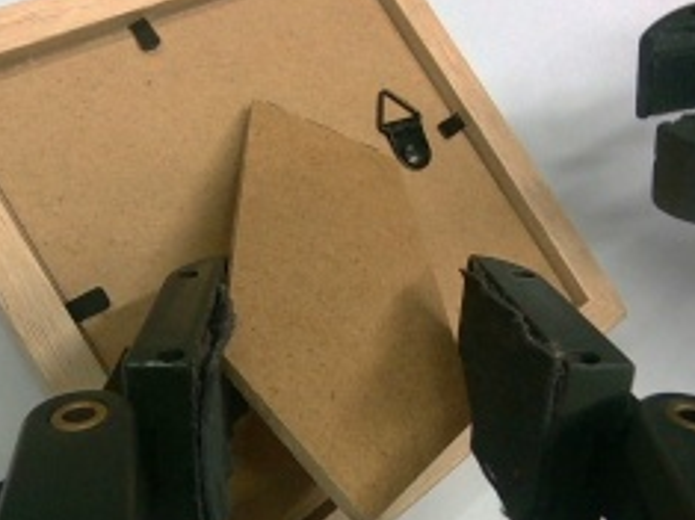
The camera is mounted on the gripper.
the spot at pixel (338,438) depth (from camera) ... 8 cm
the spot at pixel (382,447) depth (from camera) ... 8 cm
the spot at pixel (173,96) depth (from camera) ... 12 cm
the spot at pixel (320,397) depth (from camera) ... 8 cm
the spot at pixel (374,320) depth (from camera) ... 9 cm
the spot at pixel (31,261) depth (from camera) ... 10 cm
